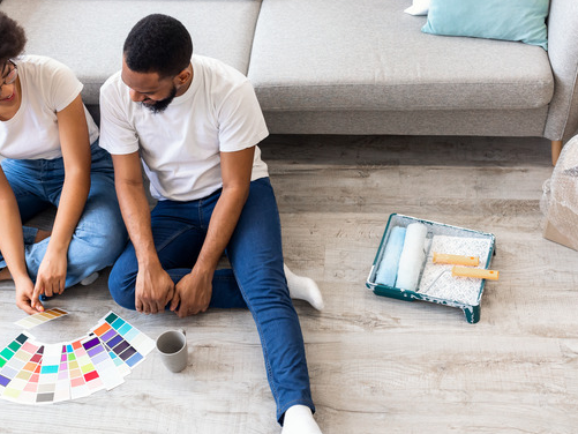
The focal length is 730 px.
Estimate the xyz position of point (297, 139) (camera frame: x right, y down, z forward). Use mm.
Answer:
(29, -282, 2633)

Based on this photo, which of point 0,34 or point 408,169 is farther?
point 408,169

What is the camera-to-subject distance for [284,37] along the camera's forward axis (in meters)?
2.35

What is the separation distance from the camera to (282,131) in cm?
240

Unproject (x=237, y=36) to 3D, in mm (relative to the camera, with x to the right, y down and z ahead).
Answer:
(-171, -593, 2378)

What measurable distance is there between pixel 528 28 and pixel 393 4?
18.5 inches

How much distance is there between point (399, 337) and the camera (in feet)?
6.46

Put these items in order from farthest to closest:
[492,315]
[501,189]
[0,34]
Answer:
[501,189] → [492,315] → [0,34]

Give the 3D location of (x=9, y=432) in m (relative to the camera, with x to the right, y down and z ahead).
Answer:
(-0.70, 0.54, 1.79)

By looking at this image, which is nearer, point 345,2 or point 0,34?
point 0,34

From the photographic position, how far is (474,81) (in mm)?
2181

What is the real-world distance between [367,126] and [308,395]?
971 mm

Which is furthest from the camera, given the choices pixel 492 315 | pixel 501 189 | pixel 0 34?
pixel 501 189

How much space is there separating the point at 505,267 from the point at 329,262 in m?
0.51

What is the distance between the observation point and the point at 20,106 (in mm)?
1912

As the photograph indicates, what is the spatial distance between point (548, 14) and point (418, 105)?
518 millimetres

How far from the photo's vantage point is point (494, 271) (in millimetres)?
1990

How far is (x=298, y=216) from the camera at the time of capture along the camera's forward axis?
91.5 inches

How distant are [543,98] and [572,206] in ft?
1.17

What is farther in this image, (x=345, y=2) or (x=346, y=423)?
(x=345, y=2)

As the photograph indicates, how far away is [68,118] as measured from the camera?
6.39 feet

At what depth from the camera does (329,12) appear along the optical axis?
8.05 ft

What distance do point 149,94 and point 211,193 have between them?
42cm
